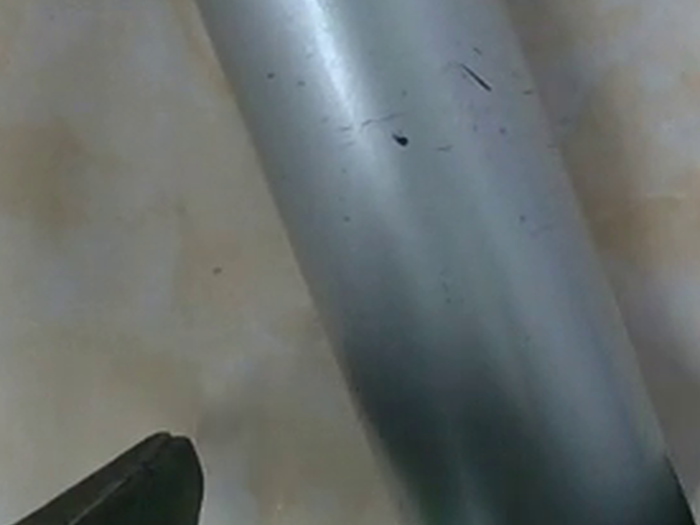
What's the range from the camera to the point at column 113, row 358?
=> 15.7 cm
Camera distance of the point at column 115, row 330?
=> 15.6 cm
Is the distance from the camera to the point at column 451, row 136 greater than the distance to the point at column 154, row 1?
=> no
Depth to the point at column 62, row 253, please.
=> 15.4 cm
